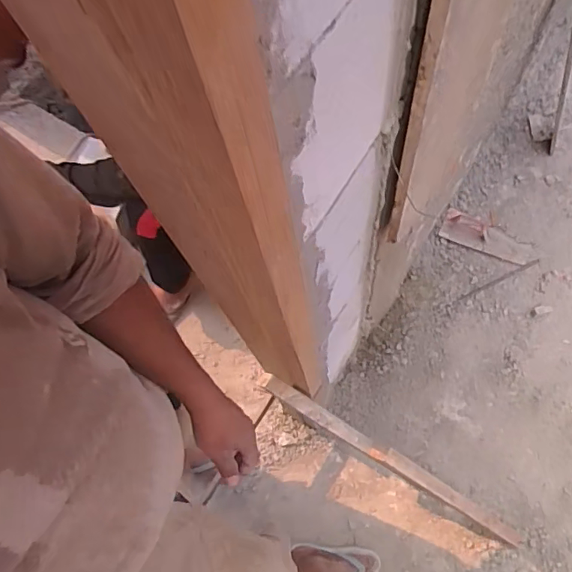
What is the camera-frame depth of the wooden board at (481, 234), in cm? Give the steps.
Edge pixels: (442, 221), (537, 260)
True size across the view ≈ 33.0 cm
Size in the image = √((537 − 442)² + (260 − 221)²) = 103 px
Focal length ≈ 490 px
Depth = focal length × true size ÷ size in the image = 490 × 33.0 ÷ 103 = 157.0 cm
